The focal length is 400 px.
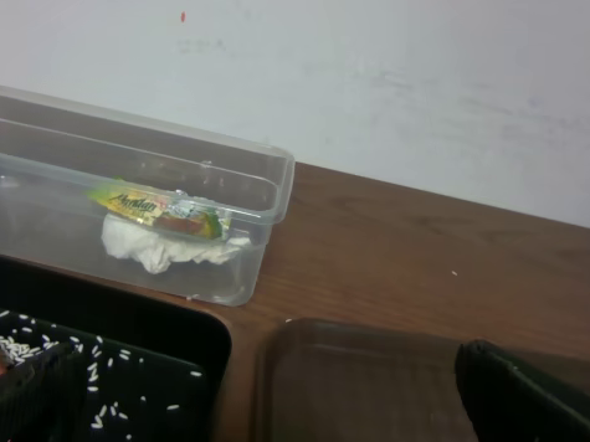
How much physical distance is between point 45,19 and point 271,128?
1.117 ft

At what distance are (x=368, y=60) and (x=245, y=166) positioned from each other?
0.26 metres

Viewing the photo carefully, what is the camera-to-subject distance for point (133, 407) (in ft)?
0.77

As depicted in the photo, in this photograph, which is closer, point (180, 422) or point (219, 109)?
point (180, 422)

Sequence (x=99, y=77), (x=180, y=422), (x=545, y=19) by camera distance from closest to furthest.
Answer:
(x=180, y=422) < (x=545, y=19) < (x=99, y=77)

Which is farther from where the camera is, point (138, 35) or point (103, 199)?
point (138, 35)

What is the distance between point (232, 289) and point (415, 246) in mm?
251

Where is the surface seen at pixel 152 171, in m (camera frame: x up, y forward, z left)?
(0.050, 0.401, 0.146)

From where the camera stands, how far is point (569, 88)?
1.790 feet

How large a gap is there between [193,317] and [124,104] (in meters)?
0.43

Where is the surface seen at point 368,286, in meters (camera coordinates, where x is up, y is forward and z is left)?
(-0.063, 0.395, -0.070)

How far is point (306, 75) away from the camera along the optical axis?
0.55 meters

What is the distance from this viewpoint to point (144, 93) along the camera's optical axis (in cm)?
56.7

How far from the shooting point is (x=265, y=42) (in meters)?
0.53

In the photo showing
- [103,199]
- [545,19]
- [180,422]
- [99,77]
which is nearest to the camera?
[180,422]

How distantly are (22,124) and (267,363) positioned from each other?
33.2cm

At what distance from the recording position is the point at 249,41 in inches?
20.75

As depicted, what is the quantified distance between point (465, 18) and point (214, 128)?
1.170 ft

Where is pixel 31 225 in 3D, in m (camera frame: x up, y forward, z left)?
(-0.003, 0.296, 0.203)

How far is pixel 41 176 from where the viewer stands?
265mm

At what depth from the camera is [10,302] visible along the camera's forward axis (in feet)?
0.88

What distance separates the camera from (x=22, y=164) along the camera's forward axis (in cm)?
25.9
